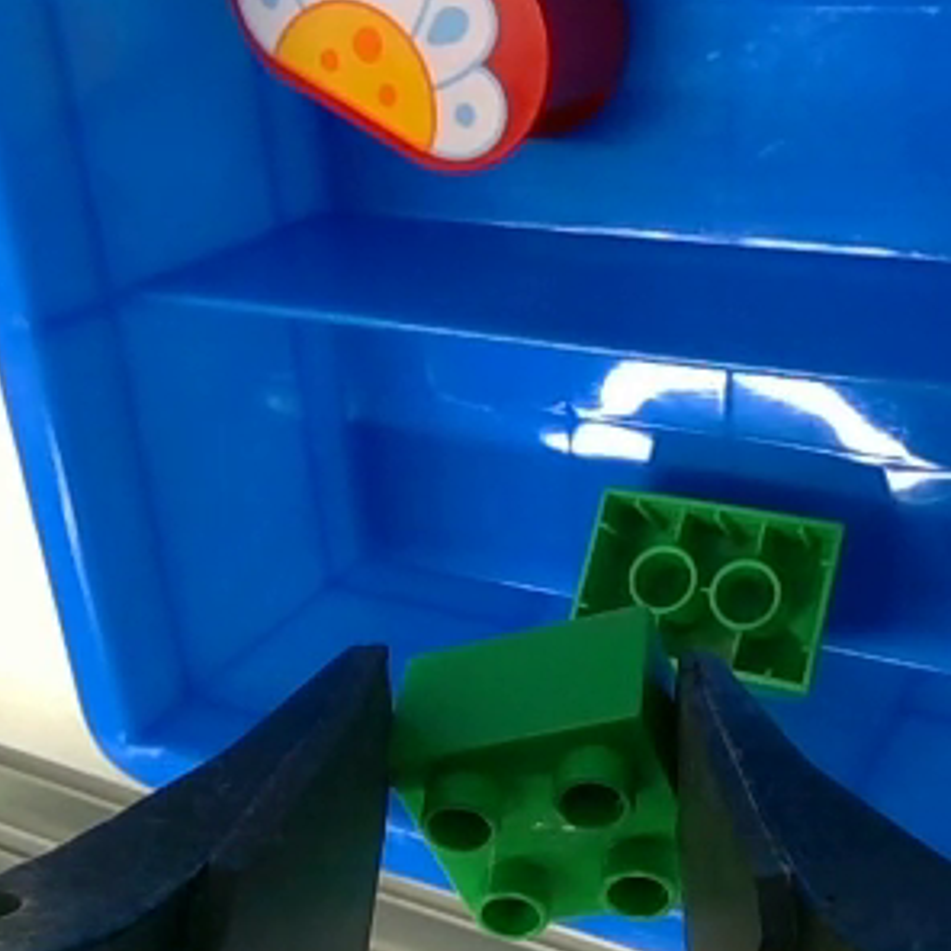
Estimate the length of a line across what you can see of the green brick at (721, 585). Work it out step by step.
Actual span ≈ 4.6 cm
Edges: (590, 555), (827, 610)
Span in the image = sqrt((827 - 590)^2 + (610 - 555)^2) = 243 px
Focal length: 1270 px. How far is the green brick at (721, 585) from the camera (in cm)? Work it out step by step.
Depth = focal length * actual span / span in the image = 1270 * 4.6 / 243 = 24.0 cm
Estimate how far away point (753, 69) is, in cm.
21.3
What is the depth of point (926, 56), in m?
0.201
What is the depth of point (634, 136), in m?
0.227
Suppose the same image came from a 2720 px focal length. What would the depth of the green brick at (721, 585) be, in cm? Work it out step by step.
Depth = focal length * actual span / span in the image = 2720 * 4.6 / 243 = 51.5 cm
